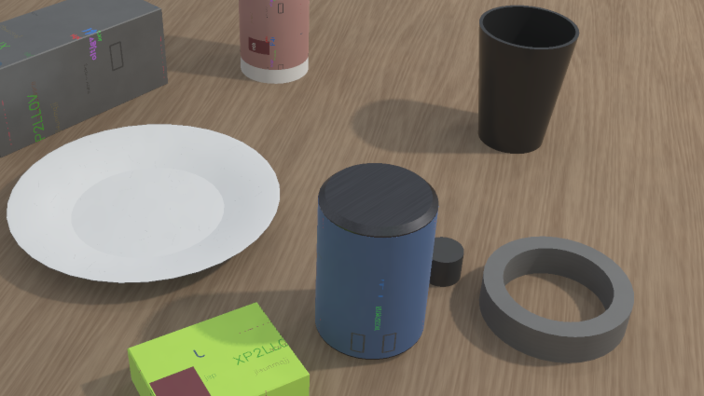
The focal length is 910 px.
Estimate how far from the lens the cup at (520, 74) is. Measure in cm. 74
The point at (266, 20) is how far from the cup at (520, 74)? Measure in cm. 25
Find the depth of the cap at (446, 262). Measure in cm. 64
